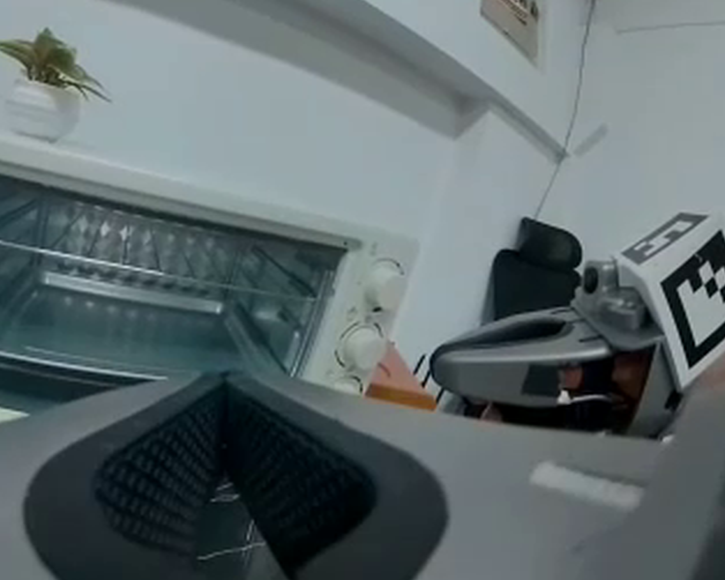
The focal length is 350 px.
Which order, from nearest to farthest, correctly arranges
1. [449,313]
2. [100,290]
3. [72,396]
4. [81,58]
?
[72,396] → [100,290] → [81,58] → [449,313]

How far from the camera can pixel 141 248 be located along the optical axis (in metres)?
0.425

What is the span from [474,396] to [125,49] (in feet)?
2.676

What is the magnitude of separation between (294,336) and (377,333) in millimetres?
84

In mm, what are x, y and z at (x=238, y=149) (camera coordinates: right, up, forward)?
(-279, 331, 740)

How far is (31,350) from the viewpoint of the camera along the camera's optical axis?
0.697ft

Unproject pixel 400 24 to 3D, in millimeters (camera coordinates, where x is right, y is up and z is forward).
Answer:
(142, 637, 742)

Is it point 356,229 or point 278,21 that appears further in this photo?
point 278,21

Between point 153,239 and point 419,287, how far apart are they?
0.949 m

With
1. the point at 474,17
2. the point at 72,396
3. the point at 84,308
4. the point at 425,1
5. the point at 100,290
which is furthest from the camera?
the point at 474,17

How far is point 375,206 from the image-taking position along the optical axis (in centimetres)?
107.8

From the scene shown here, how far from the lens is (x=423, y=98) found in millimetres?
1064

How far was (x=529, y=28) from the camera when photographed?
1181mm

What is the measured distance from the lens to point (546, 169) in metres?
1.530

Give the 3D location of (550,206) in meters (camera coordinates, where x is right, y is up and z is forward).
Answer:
(0.873, 0.335, 1.610)

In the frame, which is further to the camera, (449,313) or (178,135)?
(449,313)

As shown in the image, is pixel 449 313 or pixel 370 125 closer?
pixel 370 125

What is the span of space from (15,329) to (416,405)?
1.570 ft

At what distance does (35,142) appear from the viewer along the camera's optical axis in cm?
14.7

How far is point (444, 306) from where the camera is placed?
4.423 feet

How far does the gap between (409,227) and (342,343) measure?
91.3 centimetres

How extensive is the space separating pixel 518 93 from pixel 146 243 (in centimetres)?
129.3

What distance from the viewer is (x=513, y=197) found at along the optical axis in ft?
4.631
